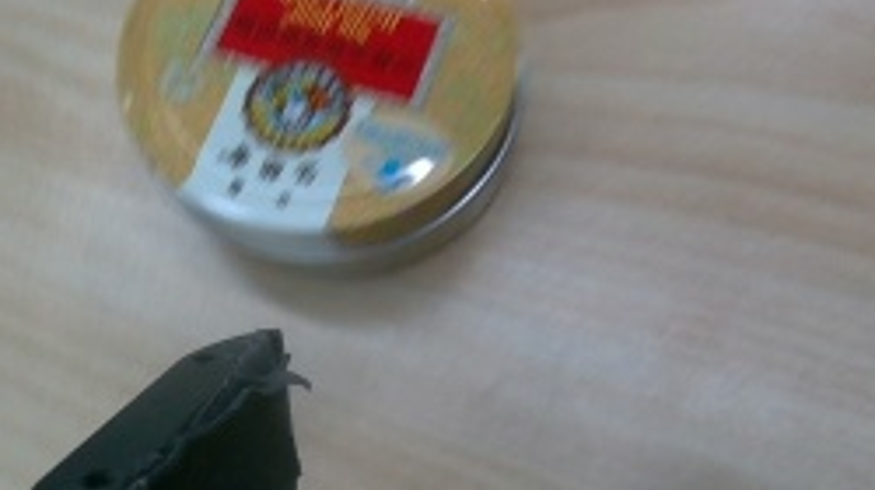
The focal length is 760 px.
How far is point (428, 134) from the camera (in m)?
0.128
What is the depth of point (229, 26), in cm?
13.3
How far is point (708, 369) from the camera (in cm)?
14.2
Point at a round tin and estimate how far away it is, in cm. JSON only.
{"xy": [316, 40], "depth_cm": 13.3}
